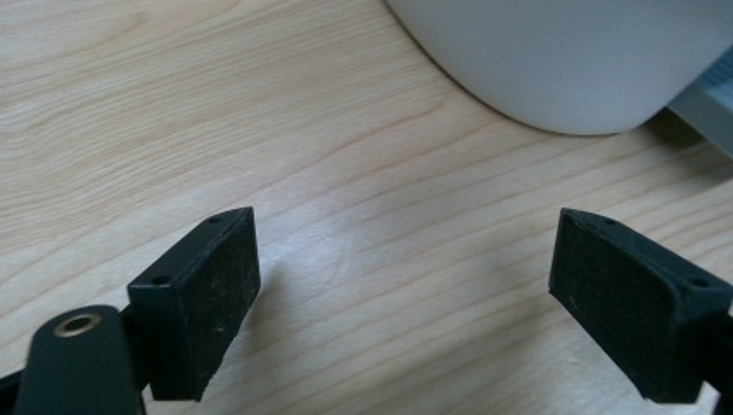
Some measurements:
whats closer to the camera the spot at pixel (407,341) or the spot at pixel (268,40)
spot at pixel (407,341)
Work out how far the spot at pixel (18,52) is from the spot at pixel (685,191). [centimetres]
25.1
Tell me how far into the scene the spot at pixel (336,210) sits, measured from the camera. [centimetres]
11.7
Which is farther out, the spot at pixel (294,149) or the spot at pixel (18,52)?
spot at pixel (18,52)
